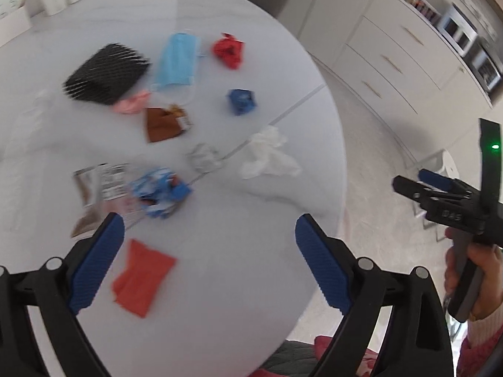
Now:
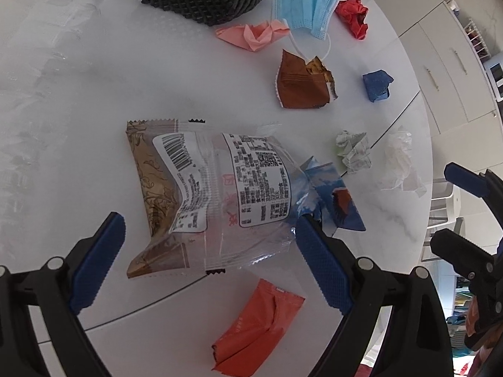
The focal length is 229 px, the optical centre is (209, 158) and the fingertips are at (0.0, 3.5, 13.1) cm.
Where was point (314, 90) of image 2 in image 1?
[169, 126]
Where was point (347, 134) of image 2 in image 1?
[198, 147]
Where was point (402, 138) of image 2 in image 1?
[263, 134]
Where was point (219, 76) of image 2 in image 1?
[114, 134]
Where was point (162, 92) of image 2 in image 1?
[87, 150]
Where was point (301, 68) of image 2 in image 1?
[159, 115]
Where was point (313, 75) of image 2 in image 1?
[166, 117]
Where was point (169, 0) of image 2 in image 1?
[86, 95]
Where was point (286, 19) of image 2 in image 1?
[159, 81]
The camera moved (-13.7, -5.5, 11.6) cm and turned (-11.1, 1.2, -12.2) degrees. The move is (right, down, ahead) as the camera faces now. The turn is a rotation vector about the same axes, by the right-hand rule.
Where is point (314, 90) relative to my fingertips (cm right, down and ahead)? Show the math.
In image 1: (169, 126)
Lens distortion: too large to triangulate
Depth by eye ~ 18.0 cm
Right of the camera ~ 9.2 cm
Down from the camera ~ -6.0 cm
Offset = (right, down, depth) - fingertips = (9.2, -6.0, 18.0) - (0.0, 3.5, 13.1) = (9.2, -9.5, 4.9) cm
Between the fingers? no
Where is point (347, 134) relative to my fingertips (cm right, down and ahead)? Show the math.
In image 1: (198, 147)
Lens distortion: too large to triangulate
Depth by eye ~ 17.5 cm
Right of the camera ~ 12.3 cm
Down from the camera ~ -2.1 cm
Offset = (right, down, depth) - fingertips = (12.3, -2.1, 17.5) - (0.0, 3.5, 13.1) = (12.3, -5.6, 4.4) cm
Between the fingers? no
